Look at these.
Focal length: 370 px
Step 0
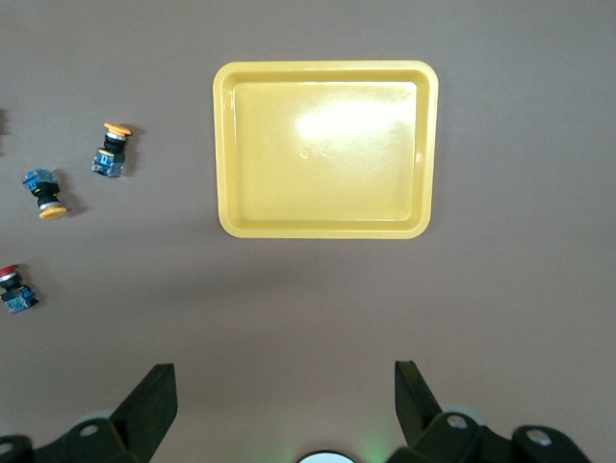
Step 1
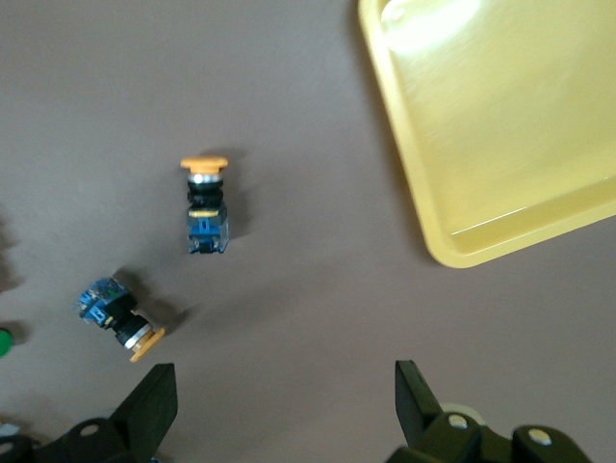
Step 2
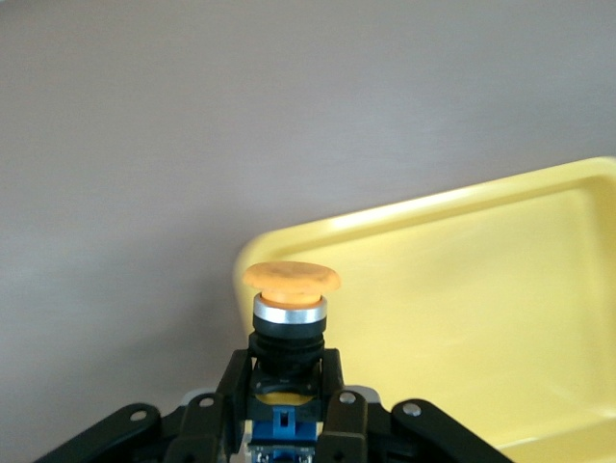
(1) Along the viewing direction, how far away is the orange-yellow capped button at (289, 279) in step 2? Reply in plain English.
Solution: From the look of it, the orange-yellow capped button at (289, 279) in step 2 is 13.9 cm from the camera.
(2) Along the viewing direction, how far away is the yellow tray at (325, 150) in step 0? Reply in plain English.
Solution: The camera's distance to the yellow tray at (325, 150) in step 0 comes out to 58.8 cm.
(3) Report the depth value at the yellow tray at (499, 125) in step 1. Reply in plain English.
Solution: The yellow tray at (499, 125) in step 1 appears at a camera distance of 33.3 cm.
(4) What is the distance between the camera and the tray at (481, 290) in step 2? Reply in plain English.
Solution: The tray at (481, 290) in step 2 has a depth from the camera of 32.6 cm.
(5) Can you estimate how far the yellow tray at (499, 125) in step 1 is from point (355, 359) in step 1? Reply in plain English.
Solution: The direct distance between point (355, 359) in step 1 and the yellow tray at (499, 125) in step 1 works out to 26.8 cm.
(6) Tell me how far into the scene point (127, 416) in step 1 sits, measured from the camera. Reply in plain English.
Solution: The scene depth at point (127, 416) in step 1 is 11.3 cm.
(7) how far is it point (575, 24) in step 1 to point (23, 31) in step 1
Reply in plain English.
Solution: From point (575, 24) in step 1 to point (23, 31) in step 1 it is 45.2 cm.
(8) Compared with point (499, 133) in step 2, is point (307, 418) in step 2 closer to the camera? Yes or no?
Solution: yes
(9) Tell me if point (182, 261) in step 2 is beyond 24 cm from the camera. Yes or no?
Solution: yes
